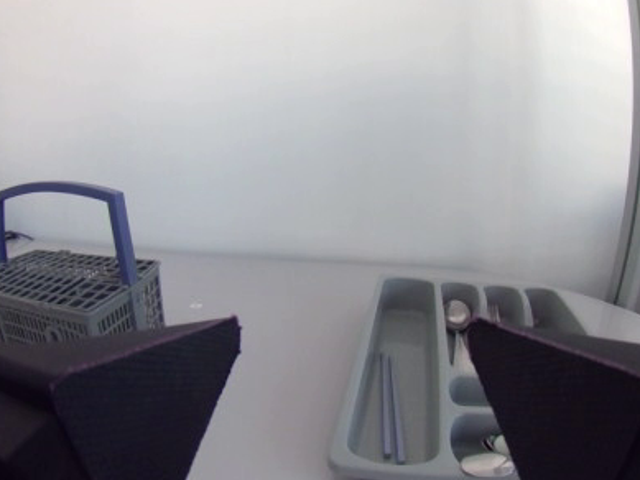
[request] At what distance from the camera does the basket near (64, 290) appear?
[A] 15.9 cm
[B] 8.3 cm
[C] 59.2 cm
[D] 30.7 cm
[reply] D
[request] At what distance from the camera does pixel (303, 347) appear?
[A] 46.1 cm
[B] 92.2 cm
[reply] A
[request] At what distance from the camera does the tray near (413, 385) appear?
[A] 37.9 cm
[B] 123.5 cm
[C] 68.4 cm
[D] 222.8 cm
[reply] A
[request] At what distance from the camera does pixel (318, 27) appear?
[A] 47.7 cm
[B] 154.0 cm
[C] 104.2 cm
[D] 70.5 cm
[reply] D
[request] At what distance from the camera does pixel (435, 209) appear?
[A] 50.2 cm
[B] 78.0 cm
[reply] B
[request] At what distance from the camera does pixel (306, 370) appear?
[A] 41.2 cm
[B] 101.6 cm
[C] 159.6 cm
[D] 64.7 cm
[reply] A
